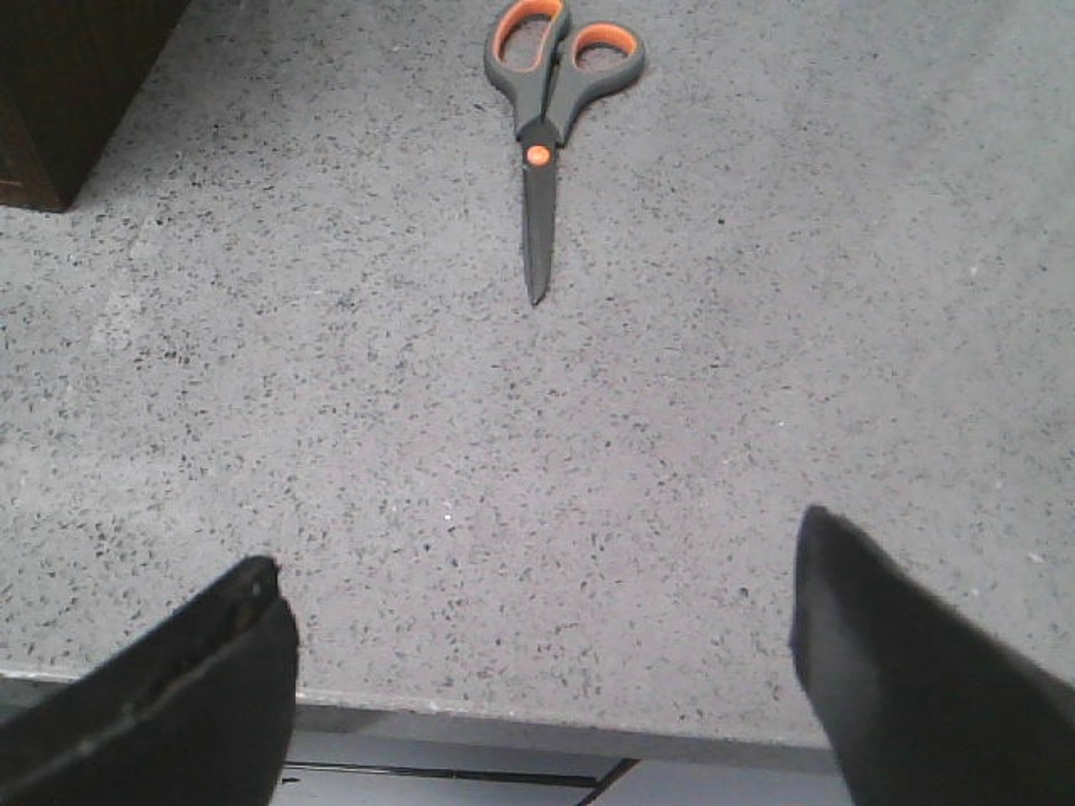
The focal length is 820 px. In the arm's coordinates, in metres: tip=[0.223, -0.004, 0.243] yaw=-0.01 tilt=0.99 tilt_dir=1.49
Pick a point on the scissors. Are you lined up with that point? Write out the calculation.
Scissors: at (550, 91)
Where the gripper would land, going straight down: (502, 798)
Gap right in the image ≈ 0.018 m
Gap up in the image ≈ 0.306 m
Image right, in the arm's axes = (cos(yaw), sin(yaw)) = (cos(-0.01), sin(-0.01)) = (1.000, -0.010)
Image up, in the arm's axes = (-sin(yaw), cos(yaw)) = (0.010, 1.000)
Move = gap right * image right + gap up * image up = 0.018 * (1.000, -0.010) + 0.306 * (0.010, 1.000) = (0.021, 0.306) m
New position = tip + move = (0.223, -0.004) + (0.021, 0.306) = (0.244, 0.302) m
Length of the move = sqrt(0.021^2 + 0.306^2) = 0.307 m
Lined up (within 0.02 m)? 0.307 >= 0.02, so no
